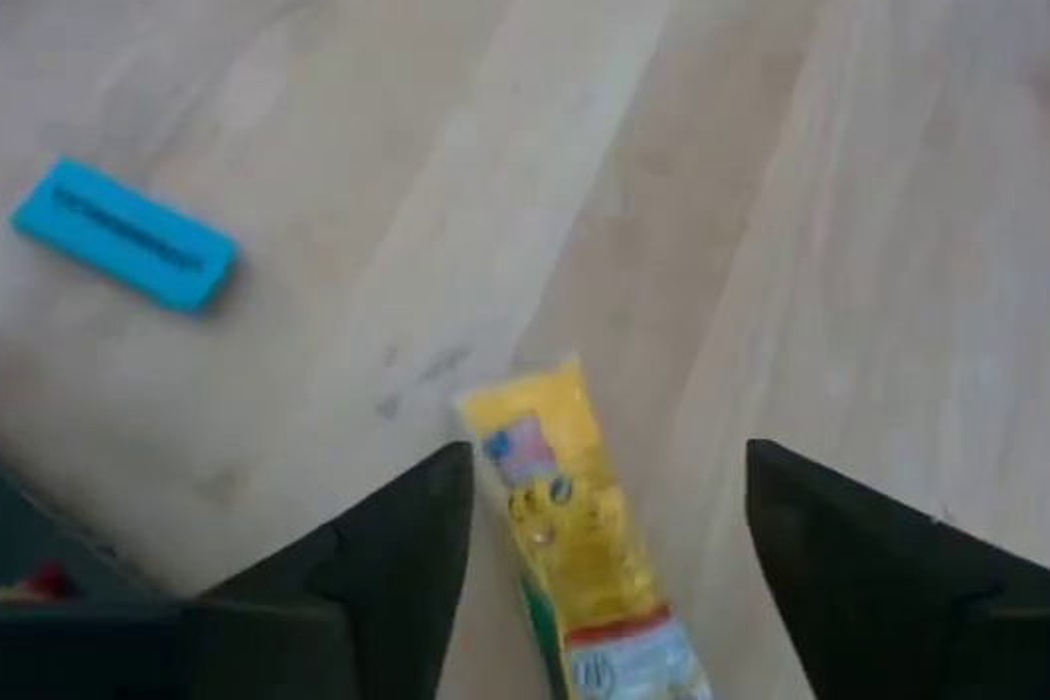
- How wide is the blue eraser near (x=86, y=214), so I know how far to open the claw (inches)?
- 0.8in, roughly.
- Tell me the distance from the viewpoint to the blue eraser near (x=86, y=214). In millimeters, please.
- Looks like 160mm.
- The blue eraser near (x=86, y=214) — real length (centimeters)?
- It comes to about 5.3cm.
